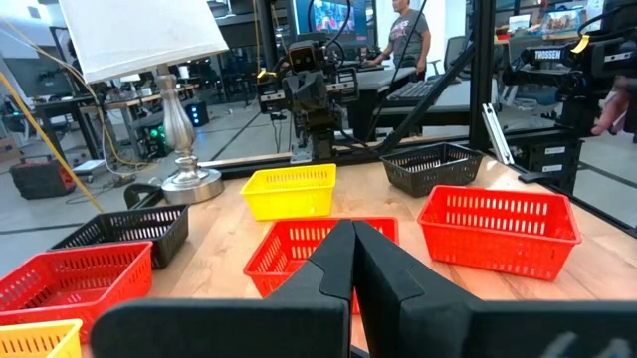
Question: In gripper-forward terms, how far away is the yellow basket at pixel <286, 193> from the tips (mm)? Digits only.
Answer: 371

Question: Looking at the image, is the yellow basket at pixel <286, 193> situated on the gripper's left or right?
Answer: left

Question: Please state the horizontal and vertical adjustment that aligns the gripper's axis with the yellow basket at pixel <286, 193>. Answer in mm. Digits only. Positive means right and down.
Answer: [-66, 133]

